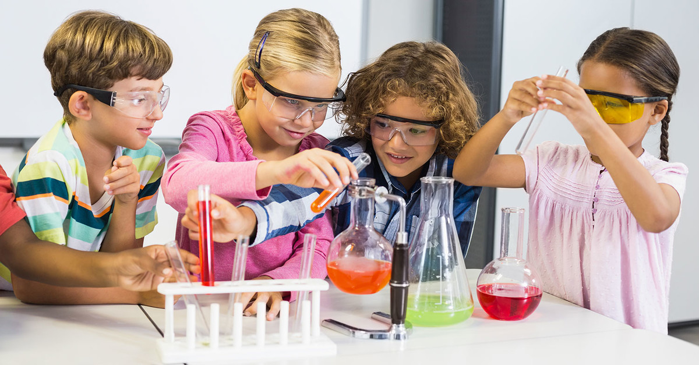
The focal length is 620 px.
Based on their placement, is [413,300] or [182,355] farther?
[413,300]

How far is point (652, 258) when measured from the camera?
5.13 ft

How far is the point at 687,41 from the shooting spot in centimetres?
345

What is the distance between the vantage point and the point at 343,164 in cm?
111

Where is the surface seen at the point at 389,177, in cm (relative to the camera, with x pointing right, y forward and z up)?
(11, 168, 1)

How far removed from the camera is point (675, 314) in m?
3.57

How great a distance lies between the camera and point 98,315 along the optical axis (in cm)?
125

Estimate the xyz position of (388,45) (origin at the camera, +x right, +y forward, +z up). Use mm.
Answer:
(243, 3920, 863)

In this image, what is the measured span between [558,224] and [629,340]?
51cm

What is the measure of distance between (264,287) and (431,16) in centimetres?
326

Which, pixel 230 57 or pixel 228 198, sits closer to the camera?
pixel 228 198

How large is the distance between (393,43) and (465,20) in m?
0.47

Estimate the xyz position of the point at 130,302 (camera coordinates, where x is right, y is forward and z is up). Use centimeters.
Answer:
(-47, 134, -26)

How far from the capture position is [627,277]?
61.7 inches

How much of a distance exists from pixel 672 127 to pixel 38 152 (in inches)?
127

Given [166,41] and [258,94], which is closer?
[258,94]

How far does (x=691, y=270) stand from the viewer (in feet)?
11.7

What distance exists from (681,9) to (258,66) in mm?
2868

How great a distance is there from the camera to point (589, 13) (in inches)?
138

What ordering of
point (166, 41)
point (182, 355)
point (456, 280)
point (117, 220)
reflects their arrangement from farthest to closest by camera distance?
point (166, 41) > point (117, 220) > point (456, 280) > point (182, 355)

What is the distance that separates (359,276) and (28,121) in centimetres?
256

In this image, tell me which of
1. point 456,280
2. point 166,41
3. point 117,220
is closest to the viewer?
point 456,280

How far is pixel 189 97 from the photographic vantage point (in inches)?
134
